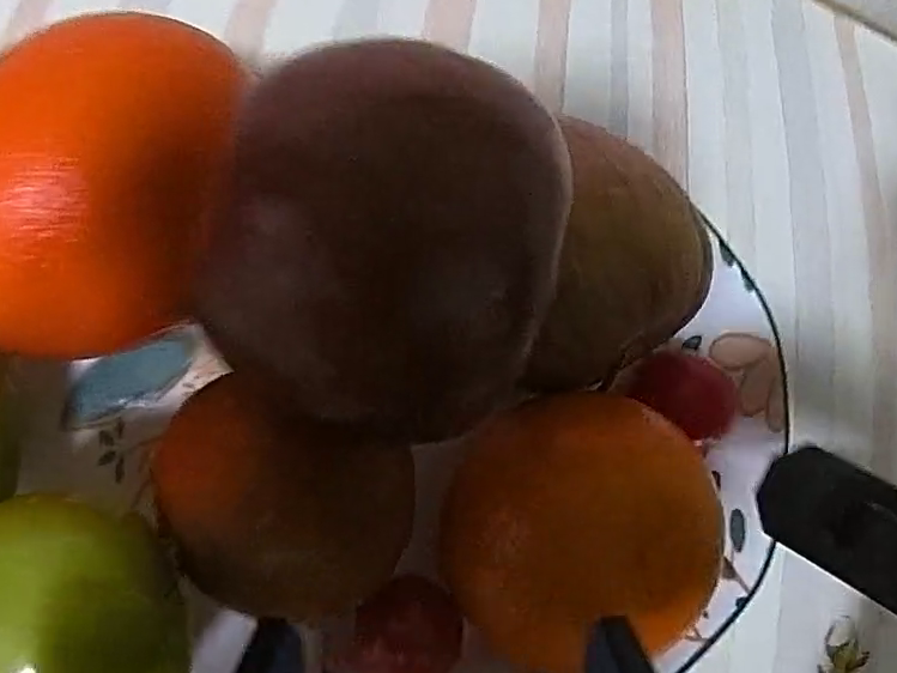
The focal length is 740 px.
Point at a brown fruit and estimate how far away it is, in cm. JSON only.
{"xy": [284, 503], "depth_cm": 13.0}
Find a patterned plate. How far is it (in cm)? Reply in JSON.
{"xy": [745, 575], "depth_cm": 18.4}
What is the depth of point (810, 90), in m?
0.248
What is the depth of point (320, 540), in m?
0.133
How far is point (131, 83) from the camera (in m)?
0.116
